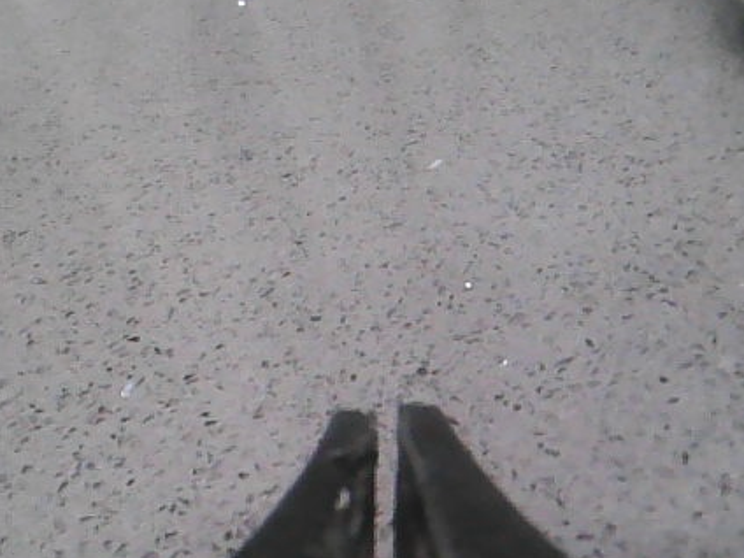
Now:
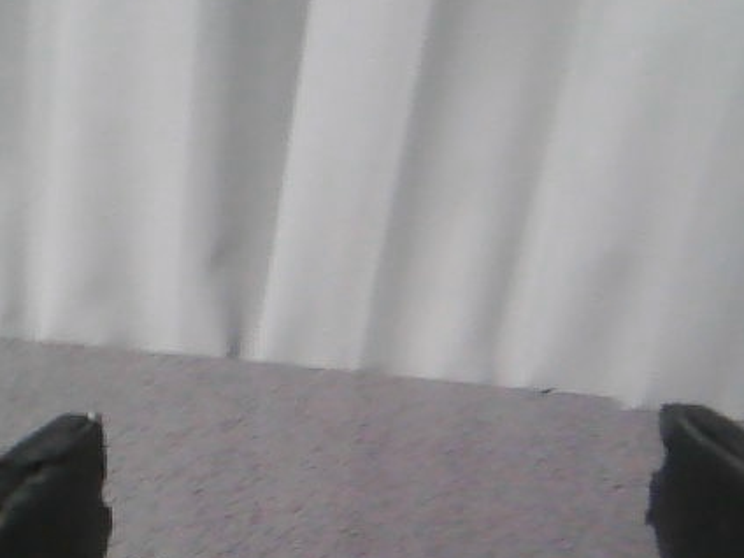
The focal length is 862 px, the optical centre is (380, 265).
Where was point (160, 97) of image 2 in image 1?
out of view
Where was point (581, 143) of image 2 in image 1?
out of view
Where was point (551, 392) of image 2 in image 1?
out of view
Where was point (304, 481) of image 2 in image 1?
out of view
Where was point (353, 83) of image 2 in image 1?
out of view
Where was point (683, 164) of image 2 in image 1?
out of view
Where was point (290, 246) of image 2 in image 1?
out of view
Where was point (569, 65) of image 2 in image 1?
out of view
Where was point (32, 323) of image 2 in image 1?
out of view
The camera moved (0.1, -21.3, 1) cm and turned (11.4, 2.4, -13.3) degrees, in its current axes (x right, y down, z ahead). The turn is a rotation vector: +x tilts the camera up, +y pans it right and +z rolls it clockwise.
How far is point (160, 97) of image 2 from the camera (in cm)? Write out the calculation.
Same point in image 1: out of view, so can't triangulate
Estimated depth: about 55.7 cm
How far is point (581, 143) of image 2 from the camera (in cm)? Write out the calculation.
Same point in image 1: out of view, so can't triangulate
Estimated depth: about 56.2 cm
